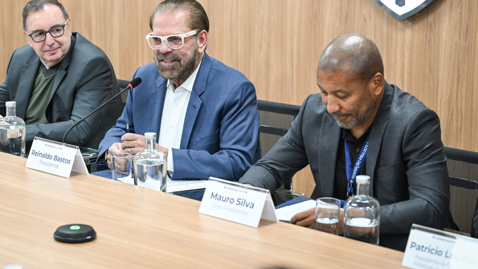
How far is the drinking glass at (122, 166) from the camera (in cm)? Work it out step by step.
Edge pixels: (122, 152), (122, 181)
Real size ≈ 9.1 cm
Apparent size = 181 - 152 = 29 px
Focal length ≈ 1120 px
Depth = focal length * real size / apparent size = 1120 * 9.1 / 29 = 351.4 cm
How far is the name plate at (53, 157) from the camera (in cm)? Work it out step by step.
Edge pixels: (27, 157), (88, 173)
Real size ≈ 19.8 cm
Apparent size = sqrt((88 - 27)^2 + (173 - 157)^2) = 63 px
Depth = focal length * real size / apparent size = 1120 * 19.8 / 63 = 352.0 cm
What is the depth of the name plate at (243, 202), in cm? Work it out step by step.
Edge pixels: (201, 201), (278, 220)
Real size ≈ 21.7 cm
Apparent size = sqrt((278 - 201)^2 + (220 - 201)^2) = 79 px
Depth = focal length * real size / apparent size = 1120 * 21.7 / 79 = 307.6 cm
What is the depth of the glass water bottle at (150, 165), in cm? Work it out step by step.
Edge pixels: (150, 132), (150, 188)
Real size ≈ 17.1 cm
Apparent size = 188 - 132 = 56 px
Depth = focal length * real size / apparent size = 1120 * 17.1 / 56 = 342.0 cm
